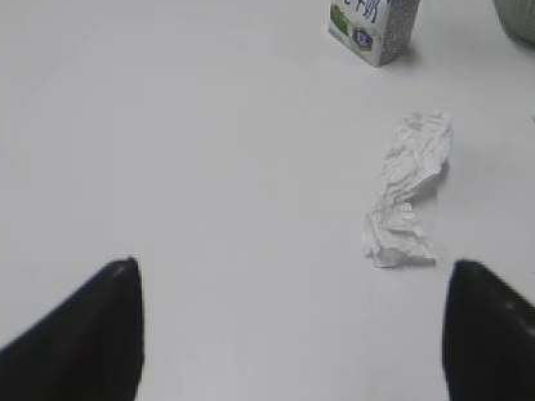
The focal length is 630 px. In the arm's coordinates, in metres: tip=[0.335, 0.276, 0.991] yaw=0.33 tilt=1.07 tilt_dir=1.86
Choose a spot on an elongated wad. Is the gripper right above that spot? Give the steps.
Elongated wad: at (408, 187)
Spot straight below the gripper: below the image
Offset right in the image ≈ 0.097 m
Offset up in the image ≈ 0.197 m
Image right, in the arm's axes = (cos(yaw), sin(yaw)) = (cos(0.33), sin(0.33)) = (0.946, 0.324)
Image up, in the arm's axes = (-sin(yaw), cos(yaw)) = (-0.324, 0.946)
Move = offset right · image right + offset up · image up = 0.097 · (0.946, 0.324) + 0.197 · (-0.324, 0.946) = (0.028, 0.218) m
Target = tip + move = (0.335, 0.276) + (0.028, 0.218) = (0.363, 0.494) m
Length of the move = √(0.028² + 0.218²) = 0.220 m
Lined up (within 0.02 m)? 0.220 ≥ 0.02, so no
